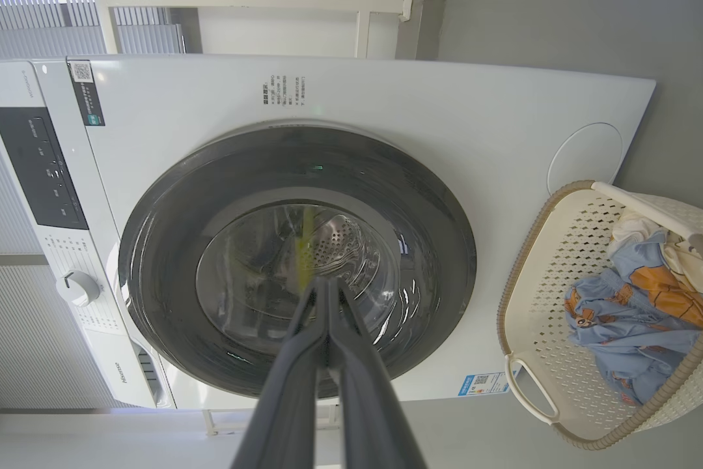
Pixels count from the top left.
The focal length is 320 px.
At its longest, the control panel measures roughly 14.7 cm.
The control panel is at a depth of 37.4 cm.
